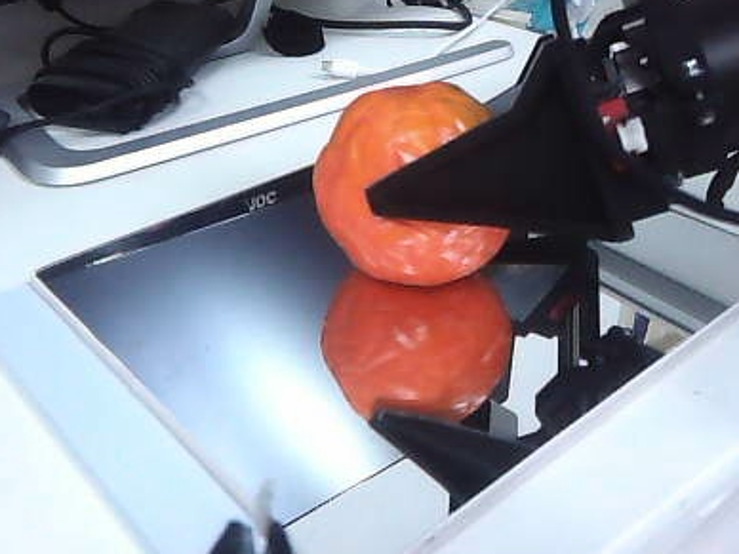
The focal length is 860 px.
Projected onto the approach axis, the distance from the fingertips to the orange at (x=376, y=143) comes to 215 millimetres.
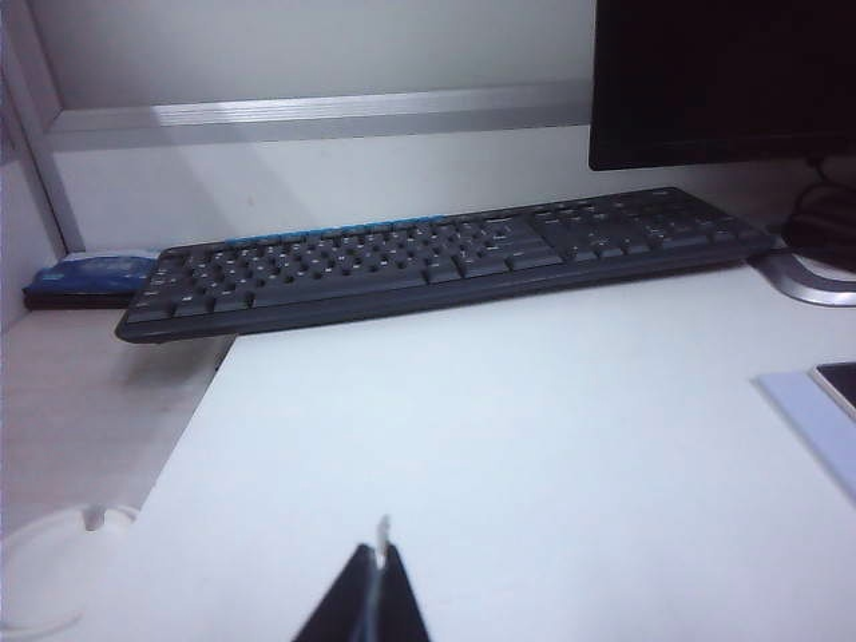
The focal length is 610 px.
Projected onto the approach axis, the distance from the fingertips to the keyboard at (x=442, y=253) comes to 339 millimetres.
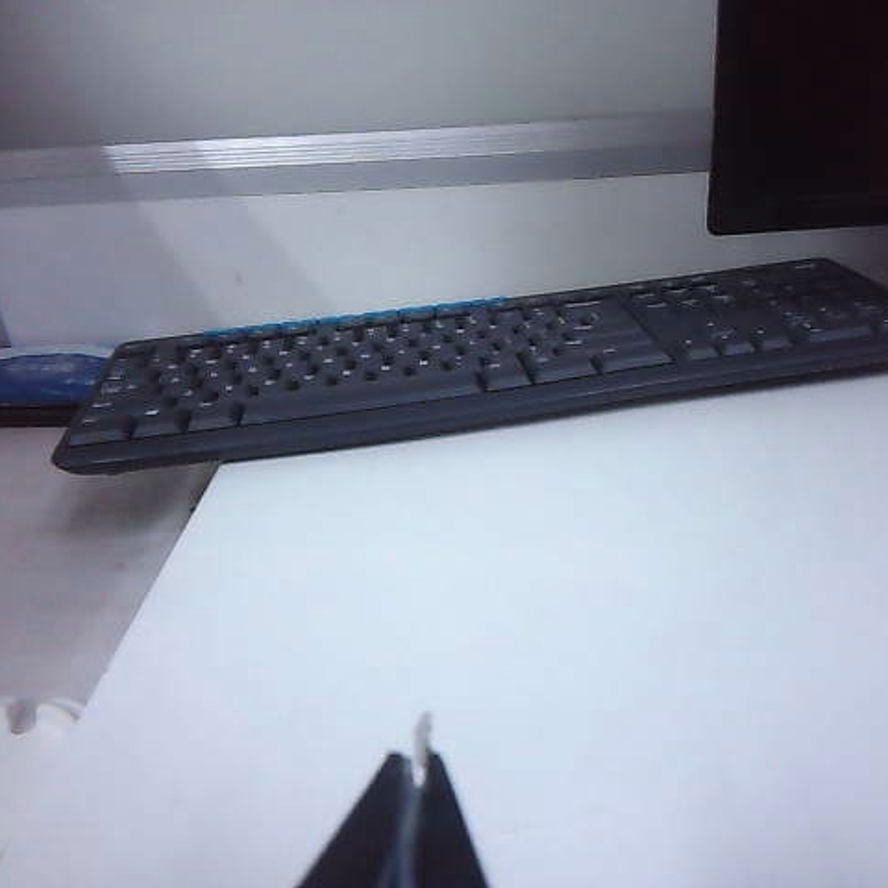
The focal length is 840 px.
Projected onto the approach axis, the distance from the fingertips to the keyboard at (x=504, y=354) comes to 332 millimetres.
